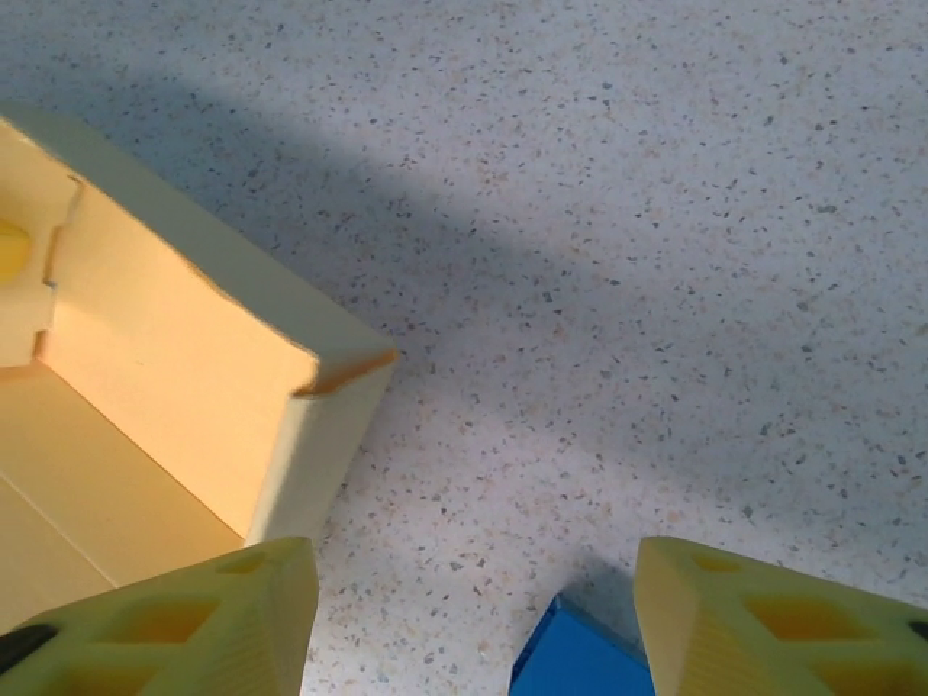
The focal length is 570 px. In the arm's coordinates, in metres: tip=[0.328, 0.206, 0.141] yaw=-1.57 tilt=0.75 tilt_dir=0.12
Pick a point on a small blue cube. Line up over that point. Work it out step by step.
Small blue cube: at (580, 660)
Going straight down, the gripper lands at: (511, 538)
Error right in the image ≈ 0.022 m
Error up in the image ≈ -0.036 m
Image right, in the arm's axes = (cos(yaw), sin(yaw)) = (cos(-1.57), sin(-1.57)) = (0.001, -1.000)
Image up, in the arm's axes = (-sin(yaw), cos(yaw)) = (1.000, 0.001)
Move = error right · image right + error up · image up = 0.022 · (0.001, -1.000) + (-0.036) · (1.000, 0.001) = (-0.036, -0.022) m
Goal = tip + move = (0.328, 0.206) + (-0.036, -0.022) = (0.292, 0.184) m
Length of the move = √((-0.036)² + (-0.022)²) = 0.042 m
Lined up before moving (within 0.02 m)? 0.042 ≥ 0.02, so no
